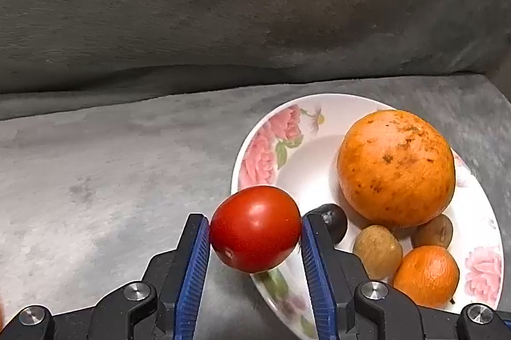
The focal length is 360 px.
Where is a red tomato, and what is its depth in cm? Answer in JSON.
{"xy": [256, 228], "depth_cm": 11.0}
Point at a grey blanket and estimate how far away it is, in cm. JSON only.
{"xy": [60, 210], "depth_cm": 16.3}
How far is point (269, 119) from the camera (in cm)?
20.2
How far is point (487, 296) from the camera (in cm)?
15.8
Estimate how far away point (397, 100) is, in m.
0.303
